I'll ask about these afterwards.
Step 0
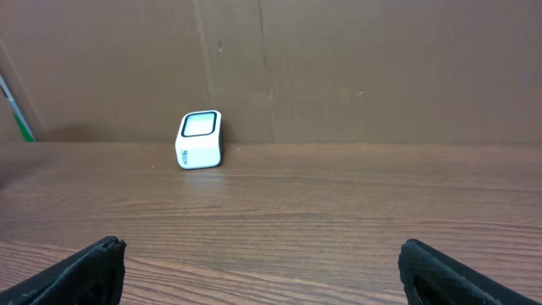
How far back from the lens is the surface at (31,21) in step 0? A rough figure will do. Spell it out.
seventy centimetres

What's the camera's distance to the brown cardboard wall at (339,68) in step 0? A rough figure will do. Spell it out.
fifty-five centimetres

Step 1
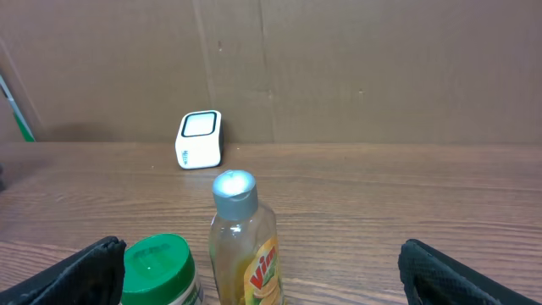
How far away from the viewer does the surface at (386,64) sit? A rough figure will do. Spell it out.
fifty-three centimetres

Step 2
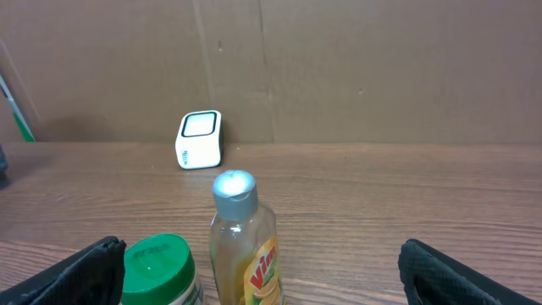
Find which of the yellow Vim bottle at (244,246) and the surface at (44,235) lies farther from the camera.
the surface at (44,235)

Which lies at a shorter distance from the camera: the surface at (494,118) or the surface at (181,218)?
the surface at (181,218)

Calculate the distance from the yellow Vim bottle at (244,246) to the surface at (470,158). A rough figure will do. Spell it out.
fifty centimetres

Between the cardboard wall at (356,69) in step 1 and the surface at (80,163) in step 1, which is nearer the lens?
the cardboard wall at (356,69) in step 1

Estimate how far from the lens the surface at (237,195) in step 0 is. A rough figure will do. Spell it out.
forty-seven centimetres

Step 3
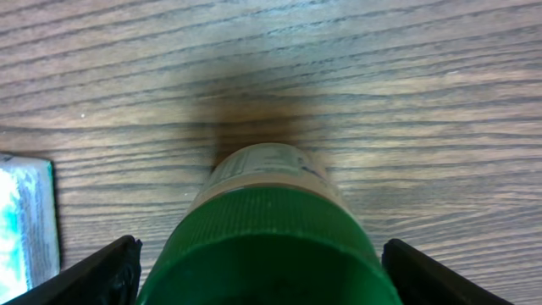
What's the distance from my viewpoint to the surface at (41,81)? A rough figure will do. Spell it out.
thirteen centimetres

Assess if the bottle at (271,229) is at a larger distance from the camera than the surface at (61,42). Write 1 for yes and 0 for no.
0

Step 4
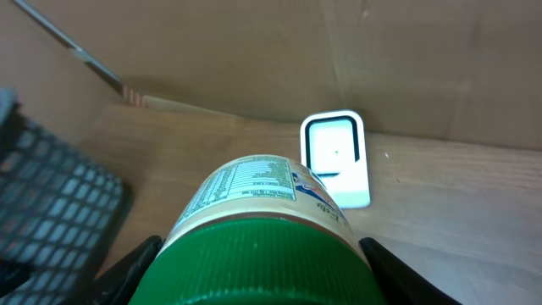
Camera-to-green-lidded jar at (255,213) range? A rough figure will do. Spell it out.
seven centimetres

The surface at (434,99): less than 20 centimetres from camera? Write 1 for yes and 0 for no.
0

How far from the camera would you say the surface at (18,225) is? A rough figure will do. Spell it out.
thirty-nine centimetres

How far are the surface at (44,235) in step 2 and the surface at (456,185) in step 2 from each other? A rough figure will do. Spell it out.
sixty-five centimetres

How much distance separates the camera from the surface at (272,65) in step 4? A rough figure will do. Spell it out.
forty-one centimetres

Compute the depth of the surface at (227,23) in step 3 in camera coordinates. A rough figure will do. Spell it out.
twelve centimetres

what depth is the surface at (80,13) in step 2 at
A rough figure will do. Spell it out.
sixty-five centimetres

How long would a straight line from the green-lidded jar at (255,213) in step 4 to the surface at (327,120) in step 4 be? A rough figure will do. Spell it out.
thirty-three centimetres

